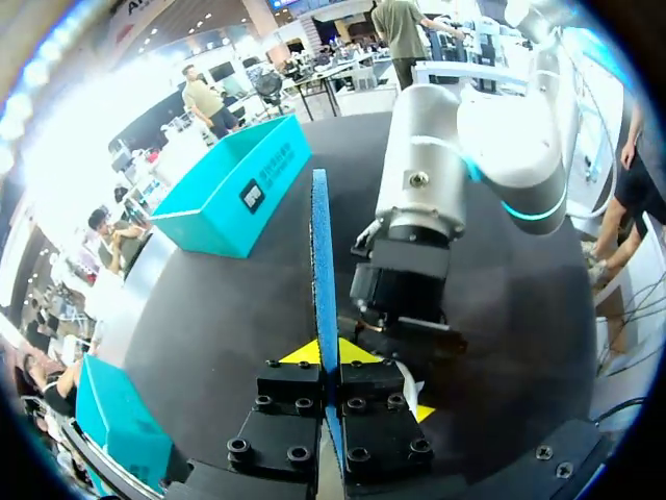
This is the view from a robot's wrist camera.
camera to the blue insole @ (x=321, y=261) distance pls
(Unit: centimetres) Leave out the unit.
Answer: 9.3
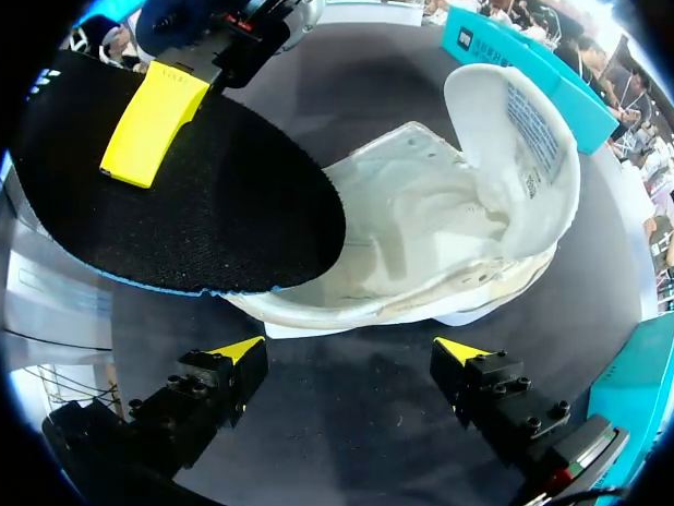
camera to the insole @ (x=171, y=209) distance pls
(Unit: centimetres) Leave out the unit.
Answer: 5.9
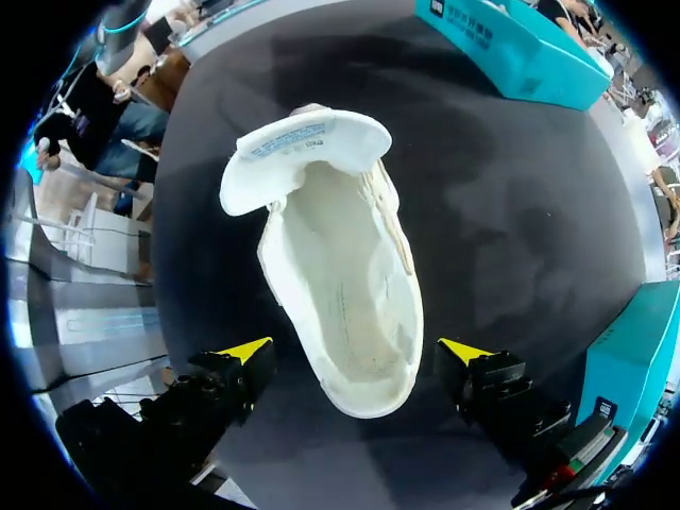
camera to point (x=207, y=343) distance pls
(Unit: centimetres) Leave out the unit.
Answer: 24.0
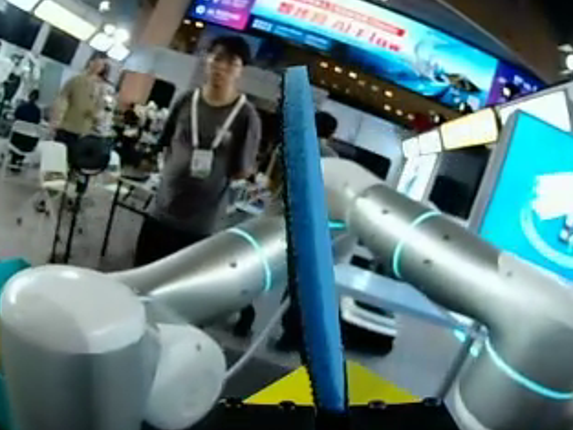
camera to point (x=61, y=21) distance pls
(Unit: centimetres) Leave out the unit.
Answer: 562.0
